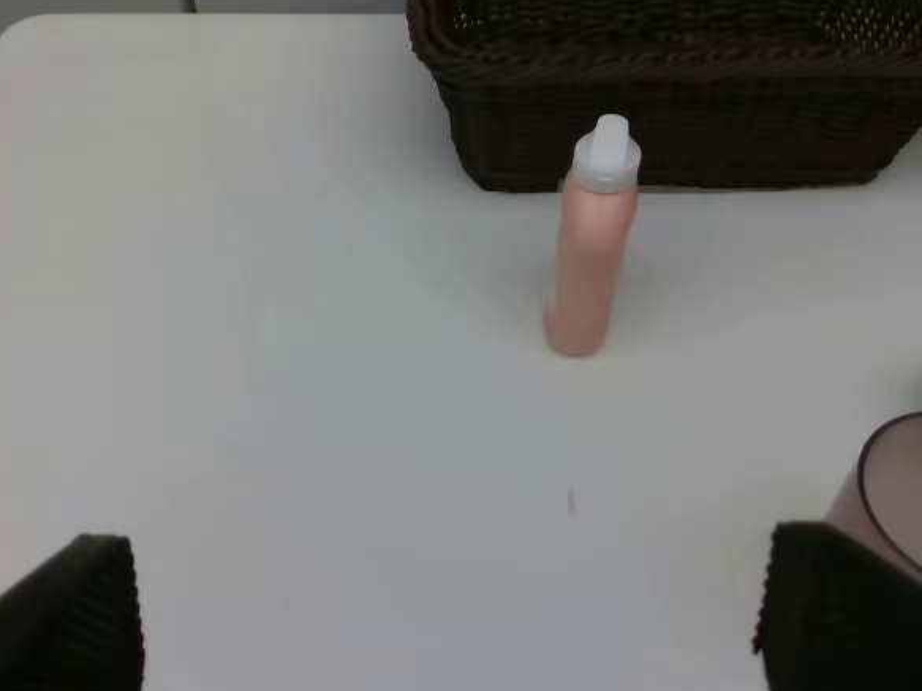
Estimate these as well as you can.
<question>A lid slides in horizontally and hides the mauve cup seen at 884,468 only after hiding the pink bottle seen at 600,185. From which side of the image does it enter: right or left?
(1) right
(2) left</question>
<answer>(2)</answer>
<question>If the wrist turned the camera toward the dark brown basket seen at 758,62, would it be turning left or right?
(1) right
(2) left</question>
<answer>(1)</answer>
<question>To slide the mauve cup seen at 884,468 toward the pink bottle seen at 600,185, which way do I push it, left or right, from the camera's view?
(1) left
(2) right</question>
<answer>(1)</answer>
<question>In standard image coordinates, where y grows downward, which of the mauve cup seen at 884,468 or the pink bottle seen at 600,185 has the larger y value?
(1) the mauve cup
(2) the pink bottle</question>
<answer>(1)</answer>
